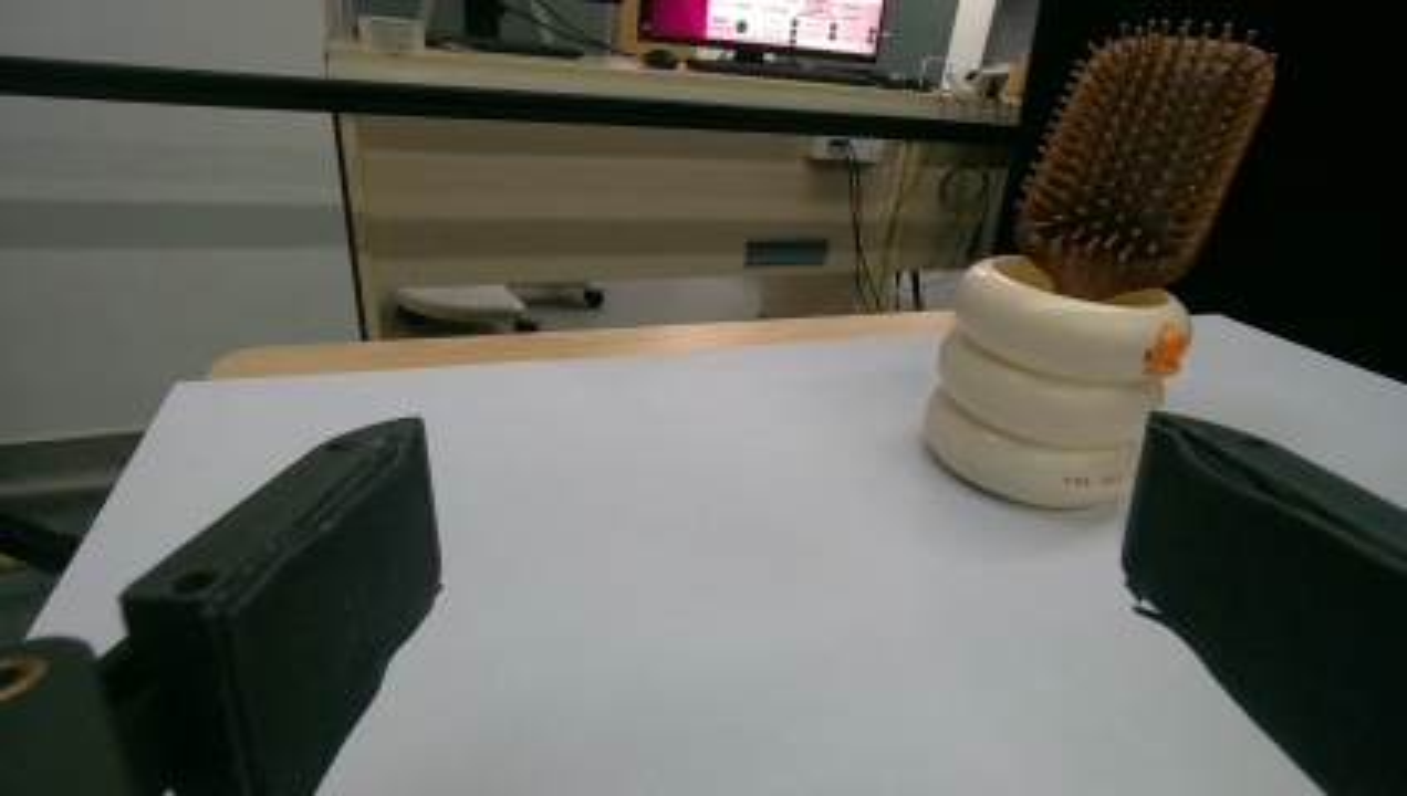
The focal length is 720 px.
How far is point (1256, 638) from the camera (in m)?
0.074
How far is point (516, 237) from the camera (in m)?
1.433
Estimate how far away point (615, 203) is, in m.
1.467
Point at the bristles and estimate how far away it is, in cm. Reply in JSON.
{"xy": [1143, 157], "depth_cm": 32.6}
